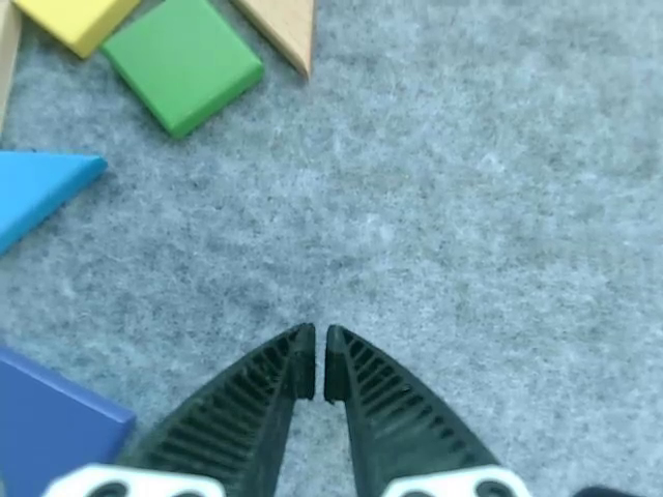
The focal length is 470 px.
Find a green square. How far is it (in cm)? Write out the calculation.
Position in the image: (180, 56)
Opposite edges: (137, 94), (229, 26)
Size in pixels = √((229 - 137)² + (94 - 26)²) = 114 px
Physical size ≈ 3.4 cm
Distance from the camera = focal length · physical size / size in pixels = 470 · 3.4 / 114 = 14.0 cm
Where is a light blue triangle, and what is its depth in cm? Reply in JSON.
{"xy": [37, 181], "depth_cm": 12.9}
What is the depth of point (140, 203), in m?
0.141
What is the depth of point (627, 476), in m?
0.136
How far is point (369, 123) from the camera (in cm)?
14.8
